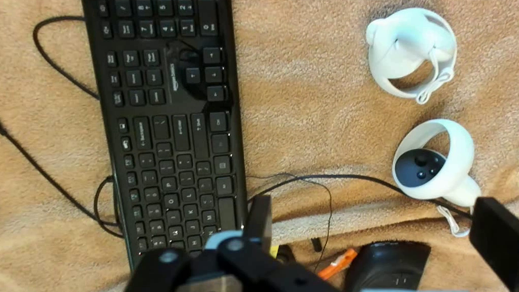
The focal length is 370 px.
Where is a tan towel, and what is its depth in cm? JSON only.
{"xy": [327, 126], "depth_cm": 44.0}
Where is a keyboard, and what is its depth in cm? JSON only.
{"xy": [160, 26], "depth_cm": 36.2}
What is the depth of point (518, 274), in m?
0.13
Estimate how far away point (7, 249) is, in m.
0.44
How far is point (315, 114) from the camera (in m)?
0.43
